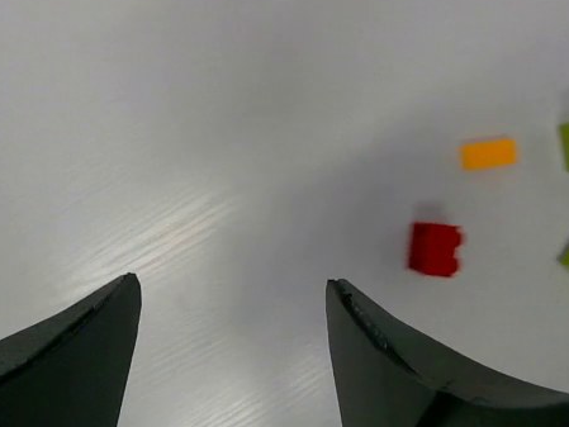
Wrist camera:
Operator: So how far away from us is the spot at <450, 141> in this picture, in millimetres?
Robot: 316 mm
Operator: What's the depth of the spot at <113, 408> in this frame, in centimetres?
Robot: 12.0 cm
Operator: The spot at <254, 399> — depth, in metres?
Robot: 0.314 m
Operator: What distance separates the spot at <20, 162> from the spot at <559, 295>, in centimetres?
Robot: 35.1 cm
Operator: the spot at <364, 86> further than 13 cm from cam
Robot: Yes
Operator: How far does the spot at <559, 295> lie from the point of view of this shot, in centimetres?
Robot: 32.3 cm
